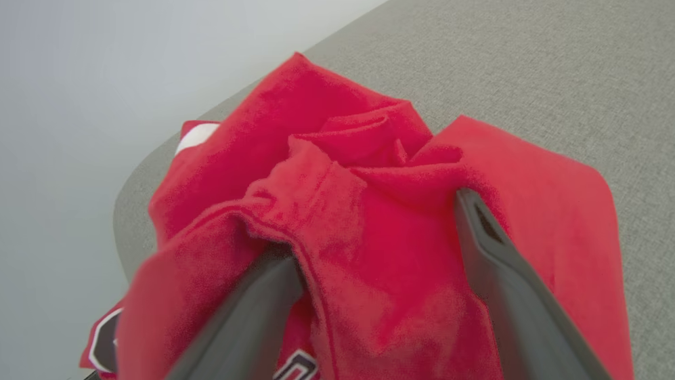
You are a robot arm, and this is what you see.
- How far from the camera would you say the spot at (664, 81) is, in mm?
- 200 mm
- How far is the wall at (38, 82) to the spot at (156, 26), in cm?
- 12.8 cm
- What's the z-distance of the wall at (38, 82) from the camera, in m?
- 0.353 m
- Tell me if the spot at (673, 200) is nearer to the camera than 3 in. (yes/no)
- no
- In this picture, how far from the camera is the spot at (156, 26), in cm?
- 38.7 cm
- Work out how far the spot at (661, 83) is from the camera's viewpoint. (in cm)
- 20.0 cm
